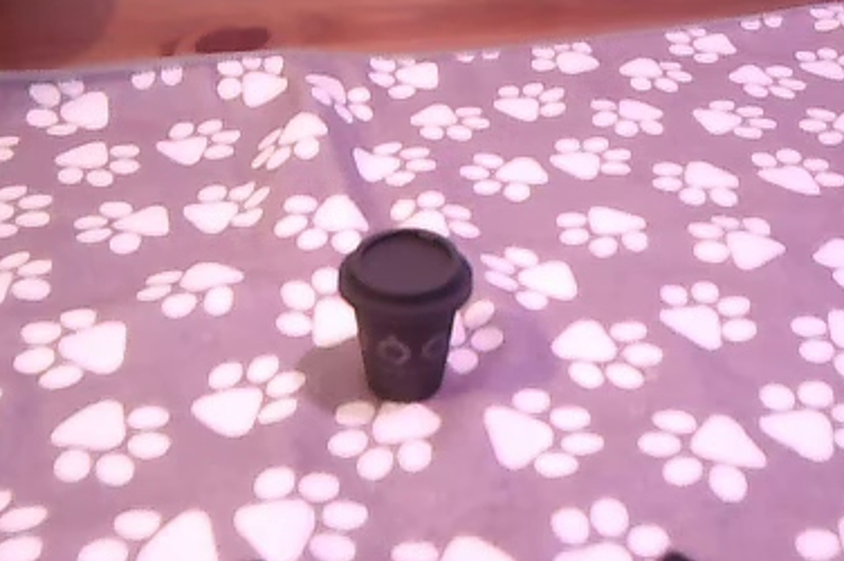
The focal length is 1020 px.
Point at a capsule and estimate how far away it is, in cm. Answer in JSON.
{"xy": [405, 315], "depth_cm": 25.9}
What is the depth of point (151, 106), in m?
0.410
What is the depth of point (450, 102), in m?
0.426
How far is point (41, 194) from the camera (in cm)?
36.6
